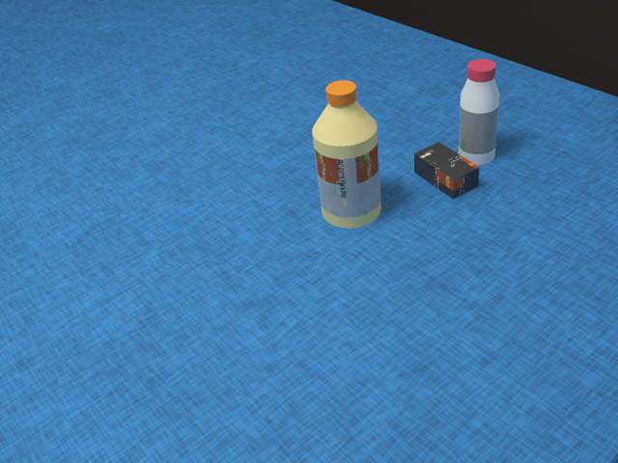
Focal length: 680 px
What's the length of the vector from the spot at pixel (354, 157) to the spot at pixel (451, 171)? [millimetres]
133
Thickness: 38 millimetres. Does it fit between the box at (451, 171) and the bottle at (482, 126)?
No.
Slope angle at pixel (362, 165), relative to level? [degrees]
90
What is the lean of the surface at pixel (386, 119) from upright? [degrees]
90
